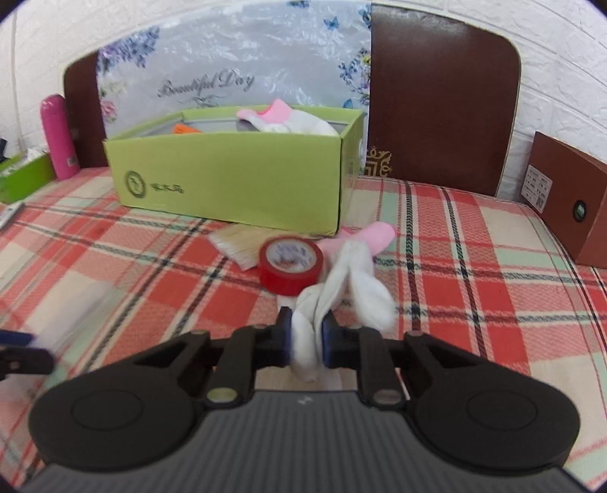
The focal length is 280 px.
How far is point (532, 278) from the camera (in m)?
0.200
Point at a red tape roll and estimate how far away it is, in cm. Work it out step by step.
Position in the image: (289, 264)
Opposite edges: (258, 262), (321, 270)
Size in the image = √((321 − 258)² + (270 − 262)²) = 64 px
Physical size ≈ 4.3 cm
Depth = focal length × physical size ÷ size in the image = 280 × 4.3 ÷ 64 = 18.8 cm
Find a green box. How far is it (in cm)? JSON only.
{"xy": [294, 182], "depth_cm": 22.0}
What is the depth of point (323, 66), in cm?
30.9
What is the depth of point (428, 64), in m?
0.277
